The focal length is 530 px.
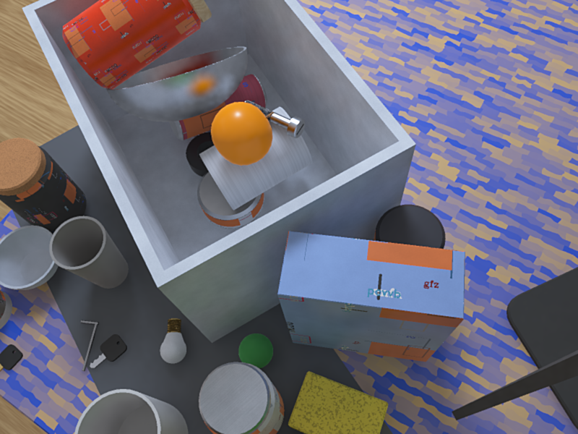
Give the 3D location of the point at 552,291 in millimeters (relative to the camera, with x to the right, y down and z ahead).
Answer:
(311, 88, 627)

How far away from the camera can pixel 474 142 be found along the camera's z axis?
73.2cm

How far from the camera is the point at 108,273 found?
24.99 inches

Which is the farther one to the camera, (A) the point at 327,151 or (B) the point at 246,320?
(A) the point at 327,151

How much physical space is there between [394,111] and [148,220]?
394 mm

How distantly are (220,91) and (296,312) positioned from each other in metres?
0.27

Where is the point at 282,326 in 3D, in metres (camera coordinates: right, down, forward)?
(-0.007, 0.132, 0.643)

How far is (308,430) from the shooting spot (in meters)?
0.56

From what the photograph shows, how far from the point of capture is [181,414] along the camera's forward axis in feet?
1.99

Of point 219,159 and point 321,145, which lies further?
point 321,145

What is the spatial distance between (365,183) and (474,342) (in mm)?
261

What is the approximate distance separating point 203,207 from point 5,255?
0.27 meters

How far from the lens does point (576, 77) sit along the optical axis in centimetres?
76.5

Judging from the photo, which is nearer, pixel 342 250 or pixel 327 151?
pixel 342 250

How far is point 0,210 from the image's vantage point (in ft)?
4.84

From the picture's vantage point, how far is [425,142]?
73.8 centimetres

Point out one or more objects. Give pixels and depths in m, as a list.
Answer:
- key (110, 350): 0.642 m
- mug (259, 173): 0.615 m
- ball (256, 350): 0.594 m
- jar (240, 401): 0.483 m

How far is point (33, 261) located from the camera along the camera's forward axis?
0.70 metres
